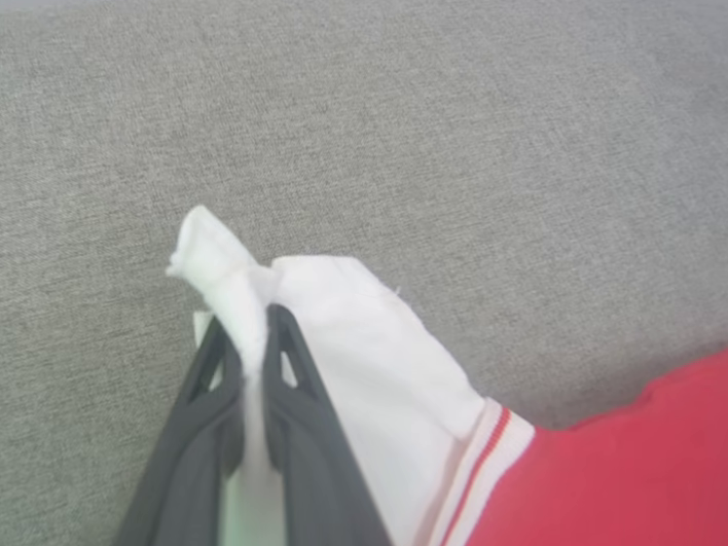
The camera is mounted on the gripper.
* **the point at (577,380) depth value (cm):** 22.0
* **the point at (183,130) depth value (cm):** 19.9
* **the point at (637,63) depth value (cm):** 31.7
* **the point at (312,117) depth value (cm):** 22.2
* **the point at (593,4) depth value (cm):** 32.8
* **the point at (319,87) depth value (cm):** 23.0
* **camera range to the point at (36,541) (cm):** 13.3
